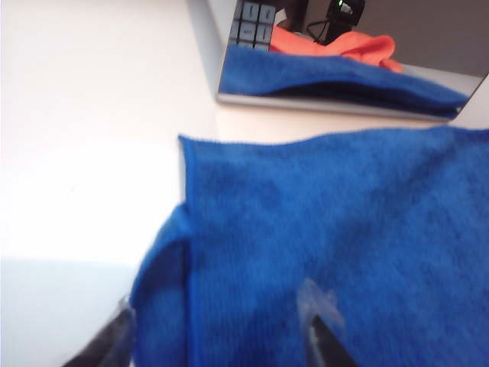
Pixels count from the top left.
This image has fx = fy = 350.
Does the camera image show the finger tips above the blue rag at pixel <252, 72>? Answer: No.
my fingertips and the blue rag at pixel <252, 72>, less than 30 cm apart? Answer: Yes.
